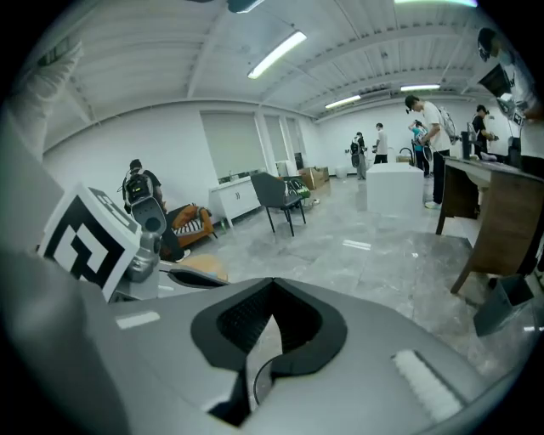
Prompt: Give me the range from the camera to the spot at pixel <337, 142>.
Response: Relative to the camera, the spot at pixel <337, 142> sits at a depth of 446.5 centimetres.

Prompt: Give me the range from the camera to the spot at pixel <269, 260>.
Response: Relative to the camera, the spot at pixel <269, 260> sits at a depth of 122.9 centimetres.

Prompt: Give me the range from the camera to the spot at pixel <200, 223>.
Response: Relative to the camera, the spot at pixel <200, 223> sits at a depth of 179.7 centimetres.

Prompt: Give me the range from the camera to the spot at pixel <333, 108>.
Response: Relative to the camera, the spot at pixel <333, 108> sits at a depth of 381.5 centimetres.

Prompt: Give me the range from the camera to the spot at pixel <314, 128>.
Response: Relative to the camera, the spot at pixel <314, 128> sits at a depth of 473.6 centimetres.

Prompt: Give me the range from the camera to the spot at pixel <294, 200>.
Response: Relative to the camera, the spot at pixel <294, 200> sits at a depth of 151.0 centimetres.

